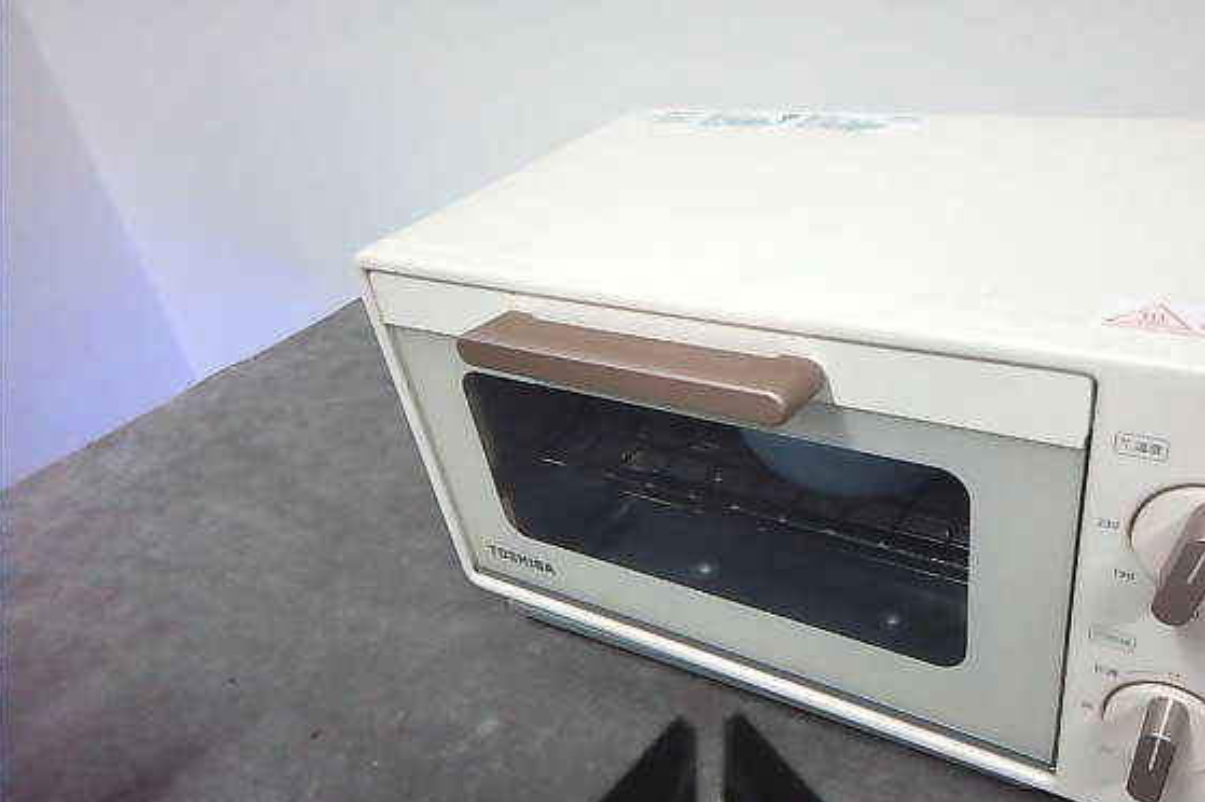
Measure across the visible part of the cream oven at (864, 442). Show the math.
Physical span ~ 28.3 cm
Opposite edges: (856, 725), (874, 115)
Span in the image = sqrt((874 - 856)**2 + (725 - 115)**2) = 610 px
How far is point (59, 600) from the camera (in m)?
0.59
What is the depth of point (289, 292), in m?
1.10
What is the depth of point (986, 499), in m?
0.30
